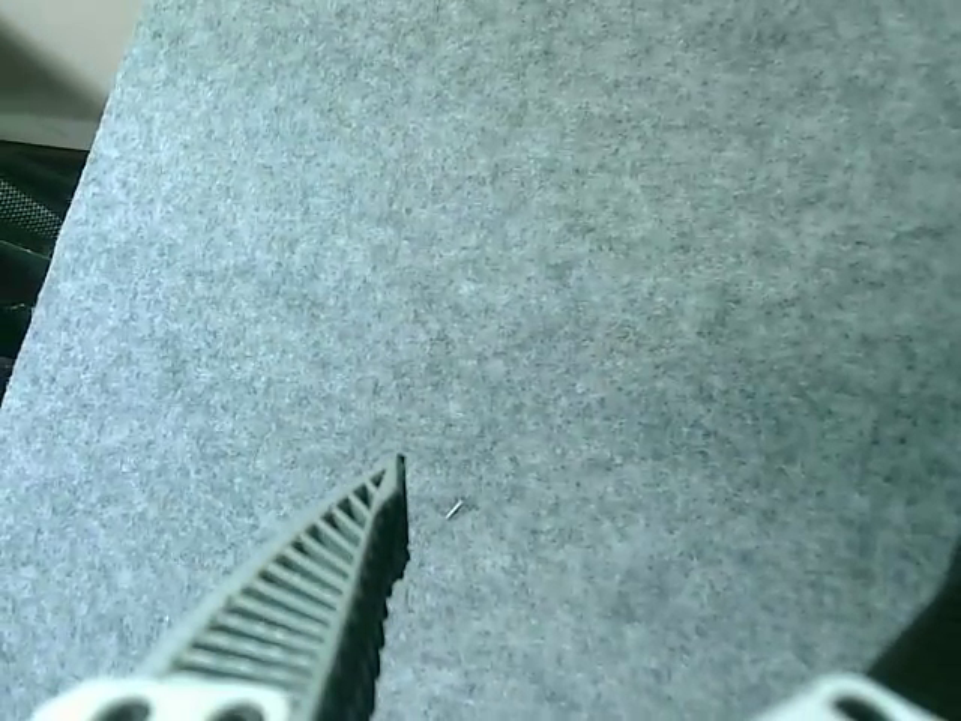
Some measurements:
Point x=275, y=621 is 156 millimeters above the work surface.
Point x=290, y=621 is 155 millimeters above the work surface.
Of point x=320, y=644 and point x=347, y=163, point x=347, y=163 is lower.
